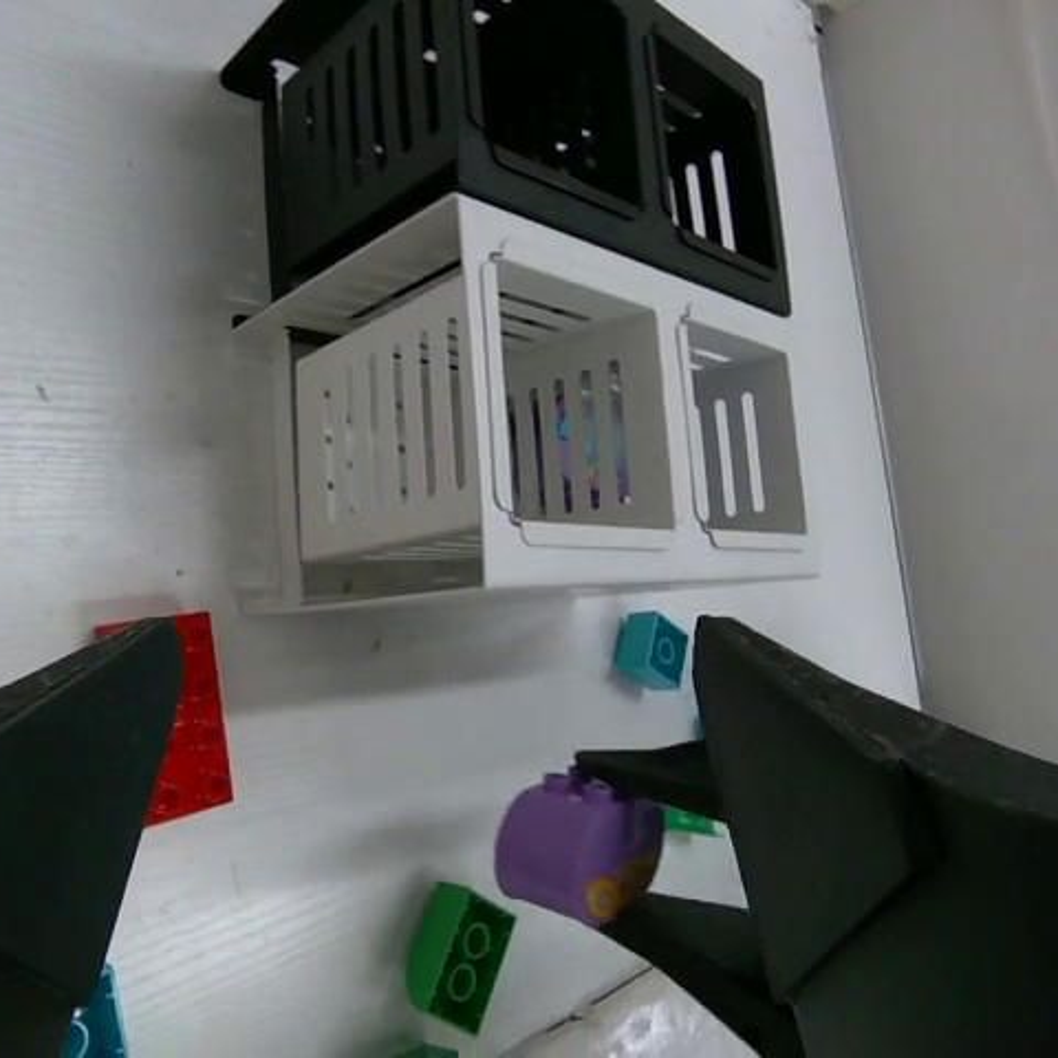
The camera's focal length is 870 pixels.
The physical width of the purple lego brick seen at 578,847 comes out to 5.3 centimetres.
